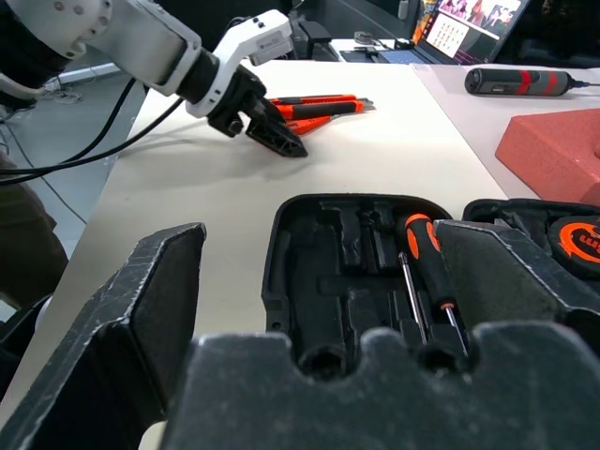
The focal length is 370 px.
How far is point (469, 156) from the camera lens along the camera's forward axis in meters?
0.415

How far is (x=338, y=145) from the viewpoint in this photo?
414 mm

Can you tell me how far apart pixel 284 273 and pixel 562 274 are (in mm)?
196

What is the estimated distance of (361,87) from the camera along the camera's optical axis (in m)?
0.540

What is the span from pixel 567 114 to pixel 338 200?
27.2cm

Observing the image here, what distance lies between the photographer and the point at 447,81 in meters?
0.569

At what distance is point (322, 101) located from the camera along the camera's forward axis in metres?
0.443

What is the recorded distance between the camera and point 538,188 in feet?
1.131

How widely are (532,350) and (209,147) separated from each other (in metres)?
0.381

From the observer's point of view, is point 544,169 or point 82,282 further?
point 544,169

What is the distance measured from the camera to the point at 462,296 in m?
0.089

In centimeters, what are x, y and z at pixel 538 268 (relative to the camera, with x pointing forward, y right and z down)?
(6.4, 4.2, 0.8)

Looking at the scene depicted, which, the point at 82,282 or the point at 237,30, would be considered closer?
the point at 82,282

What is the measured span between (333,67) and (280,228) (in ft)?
1.327

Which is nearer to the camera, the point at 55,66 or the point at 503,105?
the point at 55,66

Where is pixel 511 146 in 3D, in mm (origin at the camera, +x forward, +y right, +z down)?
(371, 217, -78)

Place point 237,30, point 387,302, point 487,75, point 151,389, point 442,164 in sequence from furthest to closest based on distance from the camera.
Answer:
point 487,75 > point 442,164 > point 237,30 > point 387,302 > point 151,389

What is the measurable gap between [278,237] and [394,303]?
90mm

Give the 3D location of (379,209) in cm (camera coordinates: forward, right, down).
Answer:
(28.4, 6.4, -1.1)

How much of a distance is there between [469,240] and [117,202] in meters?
0.305

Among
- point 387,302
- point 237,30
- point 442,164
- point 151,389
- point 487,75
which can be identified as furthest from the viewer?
point 487,75

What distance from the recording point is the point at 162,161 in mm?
369

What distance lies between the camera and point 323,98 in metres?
0.443
